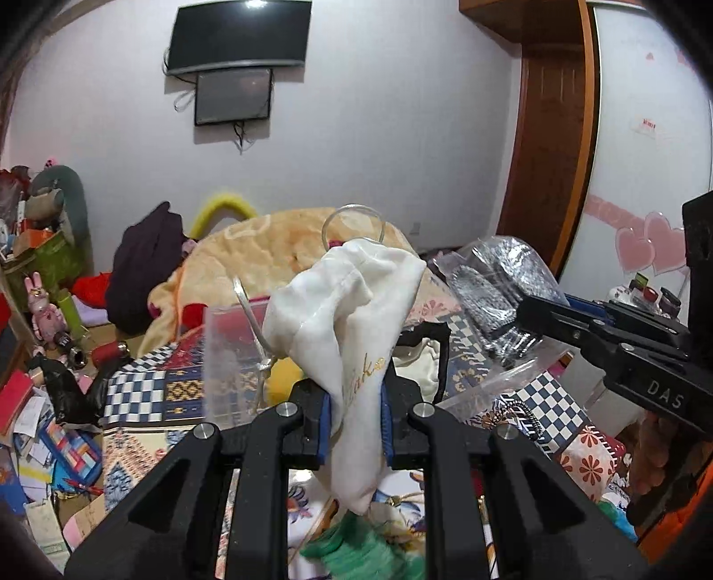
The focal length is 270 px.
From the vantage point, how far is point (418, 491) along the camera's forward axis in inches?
6.91

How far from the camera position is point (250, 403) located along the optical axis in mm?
236

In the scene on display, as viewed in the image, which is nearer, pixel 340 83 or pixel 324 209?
pixel 324 209

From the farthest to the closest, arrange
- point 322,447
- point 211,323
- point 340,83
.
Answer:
point 340,83, point 211,323, point 322,447

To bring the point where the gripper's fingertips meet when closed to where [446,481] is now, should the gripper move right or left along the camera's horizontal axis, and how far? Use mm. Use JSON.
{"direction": "right", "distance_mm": 21}

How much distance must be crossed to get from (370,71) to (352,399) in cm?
174.0

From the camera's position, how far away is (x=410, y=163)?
1664 millimetres

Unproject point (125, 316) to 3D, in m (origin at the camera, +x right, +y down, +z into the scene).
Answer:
(-0.652, 0.078, 0.563)

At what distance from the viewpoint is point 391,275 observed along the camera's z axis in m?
0.129

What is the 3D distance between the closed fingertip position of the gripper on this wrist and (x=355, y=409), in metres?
0.041

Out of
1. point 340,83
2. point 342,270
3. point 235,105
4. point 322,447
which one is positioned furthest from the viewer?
point 340,83

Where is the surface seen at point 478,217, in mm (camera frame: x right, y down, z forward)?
(1056, -617, 2175)

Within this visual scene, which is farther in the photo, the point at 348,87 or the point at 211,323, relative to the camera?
the point at 348,87

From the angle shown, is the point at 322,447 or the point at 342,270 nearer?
the point at 322,447

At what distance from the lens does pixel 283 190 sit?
1.456 m

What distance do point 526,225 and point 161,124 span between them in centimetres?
259.9

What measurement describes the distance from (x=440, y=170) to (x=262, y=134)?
123.5 cm

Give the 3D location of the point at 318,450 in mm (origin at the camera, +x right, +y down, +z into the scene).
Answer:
(-11, 47, 69)

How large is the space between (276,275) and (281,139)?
3.278ft

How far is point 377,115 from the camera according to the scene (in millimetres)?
1412

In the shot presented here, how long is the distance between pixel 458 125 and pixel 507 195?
0.794 meters

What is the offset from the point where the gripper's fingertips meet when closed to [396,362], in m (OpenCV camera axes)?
(0.040, 0.040, 0.138)

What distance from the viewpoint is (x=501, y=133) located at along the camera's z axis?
179.8 cm

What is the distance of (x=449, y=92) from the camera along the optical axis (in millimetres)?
1467

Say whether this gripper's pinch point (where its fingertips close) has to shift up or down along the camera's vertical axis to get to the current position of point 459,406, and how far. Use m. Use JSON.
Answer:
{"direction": "down", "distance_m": 0.053}

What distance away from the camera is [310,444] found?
0.228 feet

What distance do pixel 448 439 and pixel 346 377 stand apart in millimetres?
45
